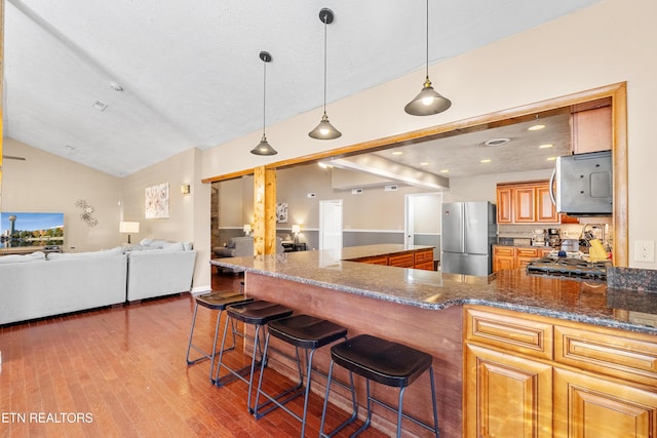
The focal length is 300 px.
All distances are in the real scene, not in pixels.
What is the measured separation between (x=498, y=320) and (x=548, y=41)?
178 cm

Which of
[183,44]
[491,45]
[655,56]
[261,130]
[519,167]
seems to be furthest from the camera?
[519,167]

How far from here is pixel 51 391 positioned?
2.28 meters

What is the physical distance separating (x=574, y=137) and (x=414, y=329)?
1.57 meters

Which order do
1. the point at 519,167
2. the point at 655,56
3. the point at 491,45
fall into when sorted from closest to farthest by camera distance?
the point at 655,56, the point at 491,45, the point at 519,167

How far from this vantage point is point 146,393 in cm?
225

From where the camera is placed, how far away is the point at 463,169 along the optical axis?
5.81 meters

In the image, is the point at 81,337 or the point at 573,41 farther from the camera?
the point at 81,337

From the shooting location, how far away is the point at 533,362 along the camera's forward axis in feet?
4.31

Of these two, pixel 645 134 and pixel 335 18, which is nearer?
pixel 645 134

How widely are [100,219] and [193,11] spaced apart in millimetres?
8493

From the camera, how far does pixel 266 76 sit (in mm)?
3232

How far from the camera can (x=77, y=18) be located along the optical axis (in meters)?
3.04

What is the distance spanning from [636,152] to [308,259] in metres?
2.45

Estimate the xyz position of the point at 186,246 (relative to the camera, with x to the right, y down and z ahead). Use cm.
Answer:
(-250, 49, 534)

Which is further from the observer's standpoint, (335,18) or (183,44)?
(183,44)

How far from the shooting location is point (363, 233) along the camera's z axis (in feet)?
26.7

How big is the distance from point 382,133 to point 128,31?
2721mm

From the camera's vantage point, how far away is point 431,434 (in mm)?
1688

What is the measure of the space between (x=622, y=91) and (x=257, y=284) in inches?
115

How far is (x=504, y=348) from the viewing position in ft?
4.58

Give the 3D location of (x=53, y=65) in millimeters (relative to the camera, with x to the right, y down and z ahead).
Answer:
(-3593, -2015, 3965)

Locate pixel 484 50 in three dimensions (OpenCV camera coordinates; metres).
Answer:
(1.11, -1.21, 2.17)
